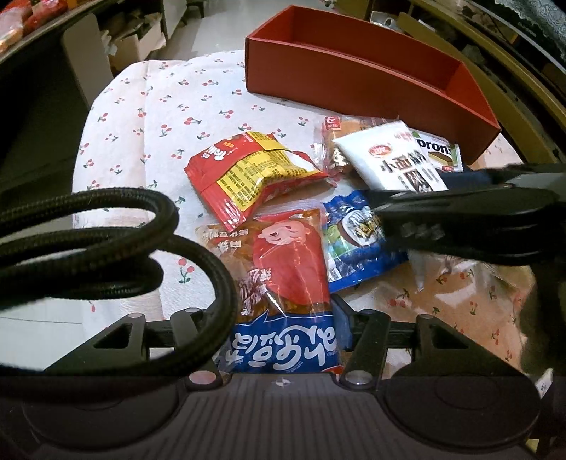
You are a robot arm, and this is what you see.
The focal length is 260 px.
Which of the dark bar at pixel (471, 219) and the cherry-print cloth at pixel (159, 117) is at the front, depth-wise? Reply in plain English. The dark bar is closer to the camera.
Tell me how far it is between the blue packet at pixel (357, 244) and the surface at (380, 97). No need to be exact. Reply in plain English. They're about 16 centimeters apart.
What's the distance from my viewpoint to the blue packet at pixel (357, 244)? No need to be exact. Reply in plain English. Its depth is about 17 centimeters.
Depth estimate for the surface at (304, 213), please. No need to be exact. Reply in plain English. Somewhere near 16 centimeters.
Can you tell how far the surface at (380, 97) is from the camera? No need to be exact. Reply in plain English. Around 22 centimeters.
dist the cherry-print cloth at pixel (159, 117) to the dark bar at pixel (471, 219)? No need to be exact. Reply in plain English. About 28 centimeters apart.
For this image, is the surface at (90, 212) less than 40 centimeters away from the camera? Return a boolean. True
